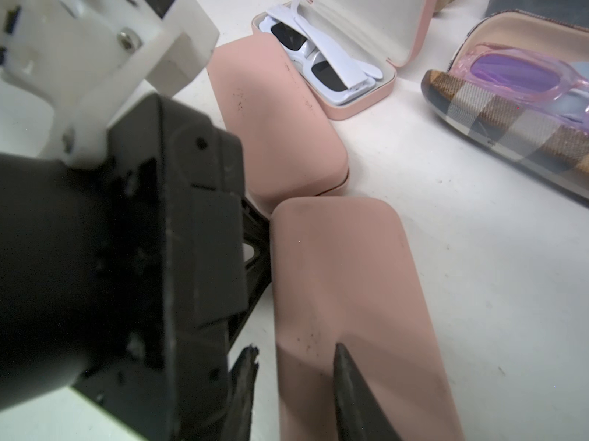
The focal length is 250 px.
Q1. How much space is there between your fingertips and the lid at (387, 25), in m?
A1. ~0.243 meters

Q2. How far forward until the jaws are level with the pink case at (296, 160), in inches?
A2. ~3.8 inches

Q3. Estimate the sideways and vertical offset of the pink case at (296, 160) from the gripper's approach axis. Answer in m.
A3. 0.006 meters right, 0.049 meters up

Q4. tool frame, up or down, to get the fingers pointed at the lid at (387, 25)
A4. up

